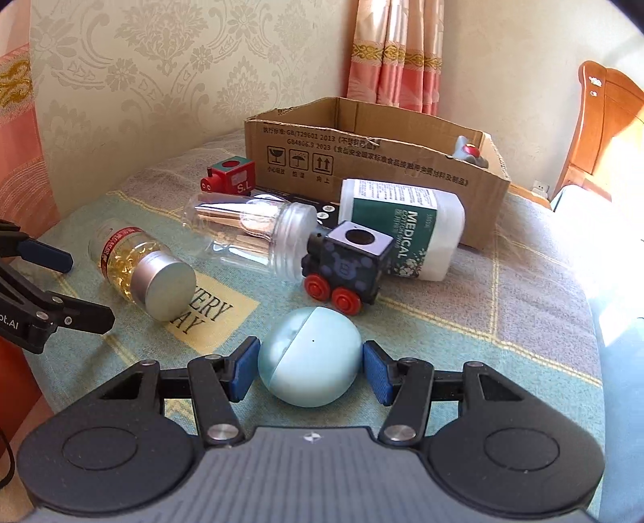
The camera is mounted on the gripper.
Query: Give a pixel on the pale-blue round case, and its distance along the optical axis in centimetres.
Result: <310, 356>, 12.4 cm
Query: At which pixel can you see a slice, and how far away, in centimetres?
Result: I don't see the slice anywhere in the frame.
